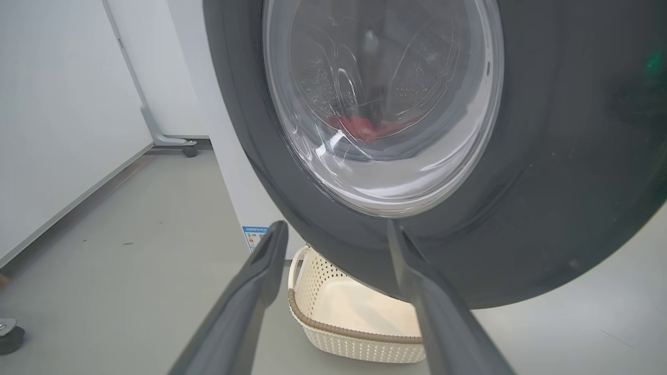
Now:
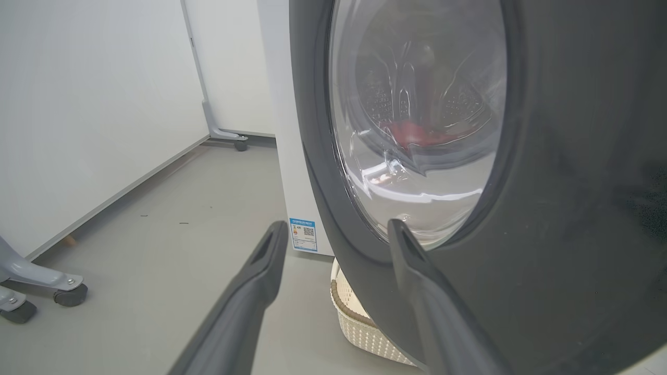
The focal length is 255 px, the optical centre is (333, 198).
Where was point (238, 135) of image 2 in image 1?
[186, 140]
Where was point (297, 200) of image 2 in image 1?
[246, 206]
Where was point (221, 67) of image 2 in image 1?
[158, 68]
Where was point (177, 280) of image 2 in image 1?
[125, 308]
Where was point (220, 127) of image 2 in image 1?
[164, 133]
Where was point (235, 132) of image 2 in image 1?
[182, 137]
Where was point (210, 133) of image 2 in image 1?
[154, 141]
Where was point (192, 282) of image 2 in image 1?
[142, 308]
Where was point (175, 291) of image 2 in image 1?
[123, 320]
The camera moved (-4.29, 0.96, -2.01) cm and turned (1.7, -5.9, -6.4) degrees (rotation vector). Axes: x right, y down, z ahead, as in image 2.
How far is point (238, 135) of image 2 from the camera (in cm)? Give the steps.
Same point in image 1: (186, 140)
Lens distortion: small
Corrected for the turn = (186, 140) rotated by (-1.7, 5.9, 6.4) degrees = (226, 137)
Shift in x = 226 - 238 = -12 px
Pixels from centre = 226 - 333 = -107 px
Depth = (focal length · move right - pixels from centre · move ahead) / shift = (255 · (-4.29) - (-107) · (-2.01)) / (-12) = (-1093.95 - 215.07) / (-12) = -1309.02 / (-12) = 109.1 cm
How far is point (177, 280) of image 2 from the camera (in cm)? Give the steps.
Same point in image 1: (125, 308)
Lens distortion: too large to triangulate
Depth ≈ 52.6 cm
